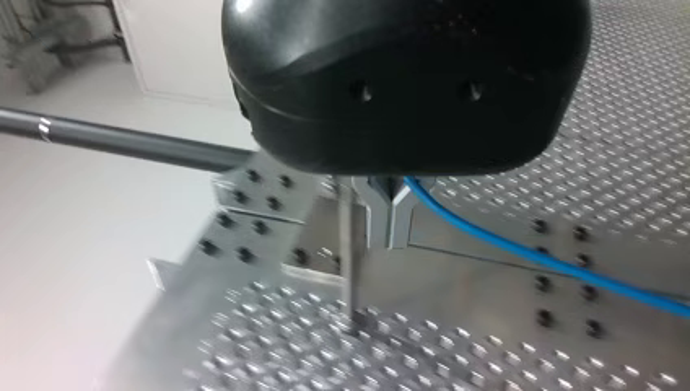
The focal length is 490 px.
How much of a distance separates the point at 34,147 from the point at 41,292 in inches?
26.85

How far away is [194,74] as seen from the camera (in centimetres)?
176.3

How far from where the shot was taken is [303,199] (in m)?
0.41

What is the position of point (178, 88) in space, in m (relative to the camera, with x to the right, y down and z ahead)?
(-0.636, -0.450, 1.832)

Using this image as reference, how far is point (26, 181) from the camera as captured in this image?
5.037 feet

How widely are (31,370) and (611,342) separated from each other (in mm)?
1152

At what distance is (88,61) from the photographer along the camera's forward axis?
6.868 feet

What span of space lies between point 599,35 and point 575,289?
48.4 cm

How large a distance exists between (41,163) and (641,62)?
168.0 cm

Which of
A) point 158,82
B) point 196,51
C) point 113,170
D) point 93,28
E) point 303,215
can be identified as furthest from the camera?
point 93,28

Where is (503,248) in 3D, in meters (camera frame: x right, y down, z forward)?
(0.116, 0.028, 0.374)

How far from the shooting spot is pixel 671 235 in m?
0.39

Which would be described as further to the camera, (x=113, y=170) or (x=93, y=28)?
(x=93, y=28)

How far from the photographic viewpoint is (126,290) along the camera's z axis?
4.053ft

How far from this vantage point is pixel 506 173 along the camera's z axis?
0.45 m

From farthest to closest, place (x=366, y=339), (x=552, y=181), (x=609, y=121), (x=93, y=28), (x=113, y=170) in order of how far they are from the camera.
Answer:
(x=93, y=28) > (x=113, y=170) > (x=609, y=121) > (x=552, y=181) > (x=366, y=339)

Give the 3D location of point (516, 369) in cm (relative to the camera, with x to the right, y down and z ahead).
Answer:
(10.1, 9.6, 30.1)

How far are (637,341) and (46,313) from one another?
4.095 feet

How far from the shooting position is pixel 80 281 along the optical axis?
1251 millimetres

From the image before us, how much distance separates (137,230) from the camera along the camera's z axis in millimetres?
1391

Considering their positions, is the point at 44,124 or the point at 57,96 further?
the point at 57,96

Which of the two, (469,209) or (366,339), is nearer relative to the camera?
(366,339)

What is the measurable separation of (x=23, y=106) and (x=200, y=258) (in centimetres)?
188.8
